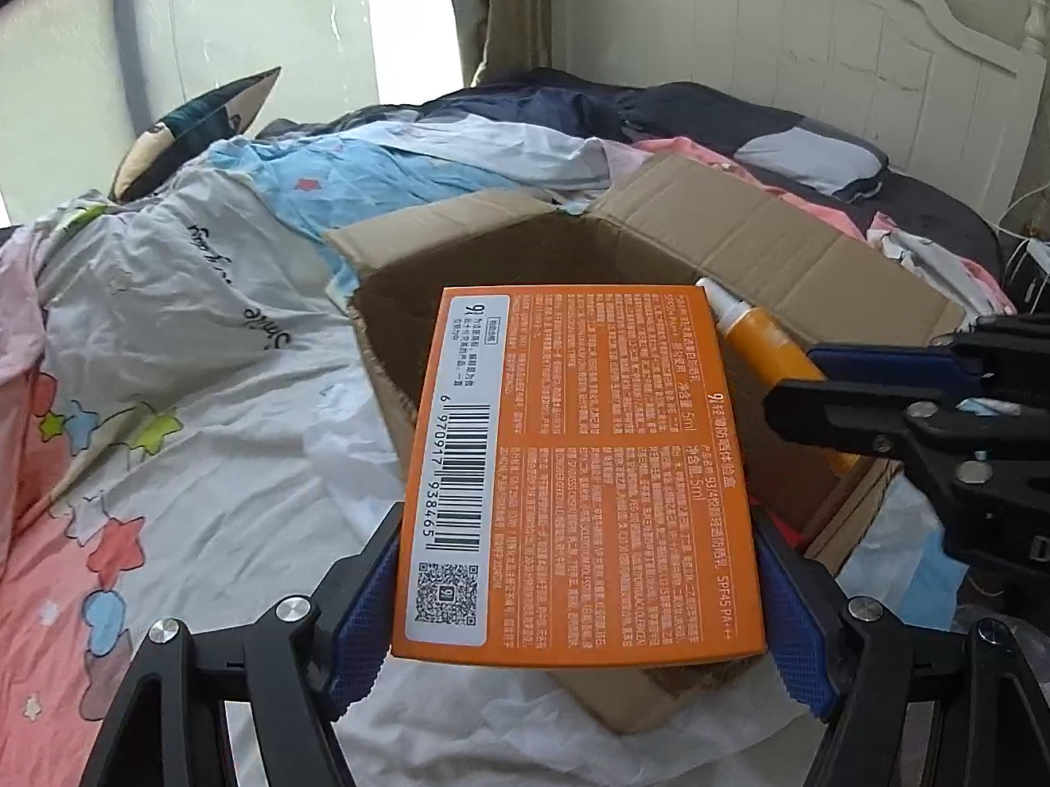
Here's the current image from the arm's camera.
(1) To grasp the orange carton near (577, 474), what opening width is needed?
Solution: About 74 mm
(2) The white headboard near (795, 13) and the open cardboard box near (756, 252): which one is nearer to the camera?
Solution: The open cardboard box
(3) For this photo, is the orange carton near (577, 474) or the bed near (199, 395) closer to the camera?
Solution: The orange carton
